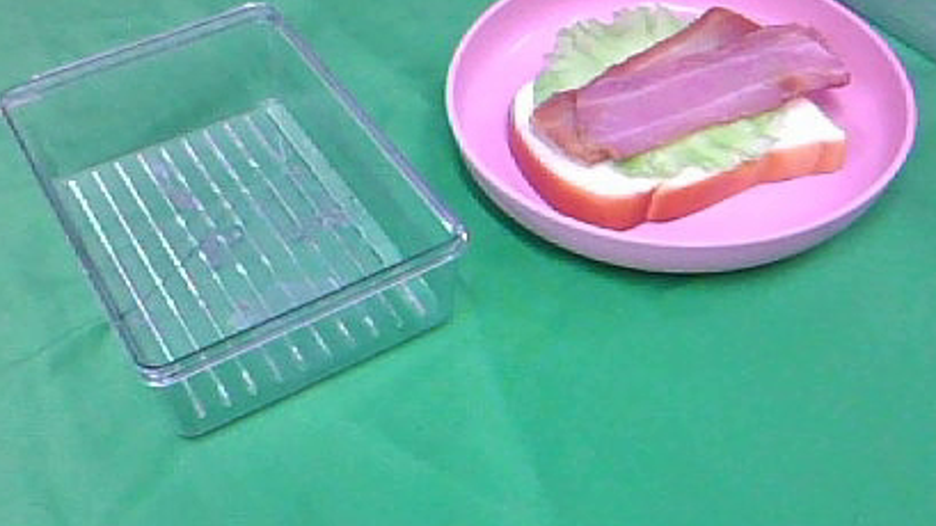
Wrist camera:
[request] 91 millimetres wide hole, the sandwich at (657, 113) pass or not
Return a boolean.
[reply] False
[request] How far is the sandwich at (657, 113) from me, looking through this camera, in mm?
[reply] About 504 millimetres
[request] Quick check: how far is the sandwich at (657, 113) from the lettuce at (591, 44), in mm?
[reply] About 62 millimetres
